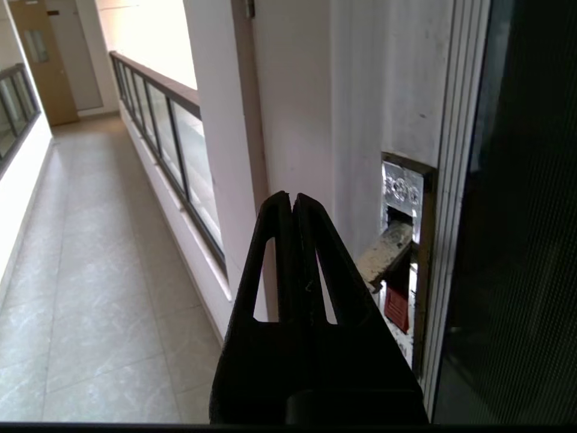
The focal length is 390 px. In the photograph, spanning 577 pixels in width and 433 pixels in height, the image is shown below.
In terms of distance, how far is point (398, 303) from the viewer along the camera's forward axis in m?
0.474

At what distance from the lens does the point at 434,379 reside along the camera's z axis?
1.533ft

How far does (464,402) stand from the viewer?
0.436 metres

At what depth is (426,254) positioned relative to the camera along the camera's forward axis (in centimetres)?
42.7

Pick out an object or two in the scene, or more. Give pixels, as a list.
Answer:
- tiled corridor [95, 270]
- latch [401, 252]

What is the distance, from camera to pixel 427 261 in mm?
429

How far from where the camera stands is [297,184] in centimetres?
68.6
